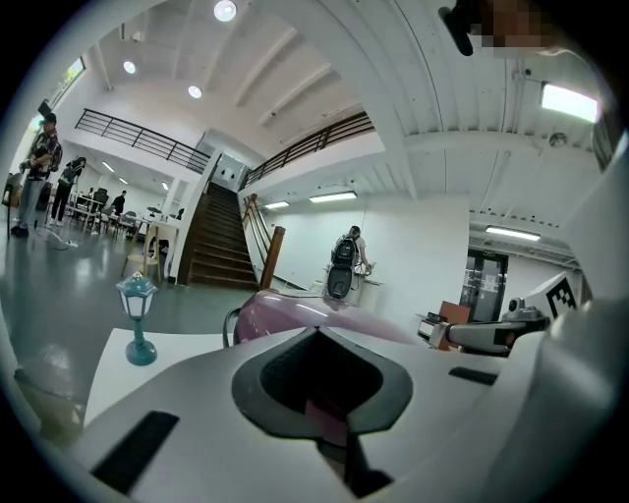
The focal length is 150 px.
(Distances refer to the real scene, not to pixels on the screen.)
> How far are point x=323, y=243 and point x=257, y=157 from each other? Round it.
5.5 m
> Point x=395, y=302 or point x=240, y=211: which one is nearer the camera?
point x=395, y=302
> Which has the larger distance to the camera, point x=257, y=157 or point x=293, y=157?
point x=257, y=157
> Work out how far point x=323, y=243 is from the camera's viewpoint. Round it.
3.5 m
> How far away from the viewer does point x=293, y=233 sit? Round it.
4.3 m
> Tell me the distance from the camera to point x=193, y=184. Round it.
3.0 m
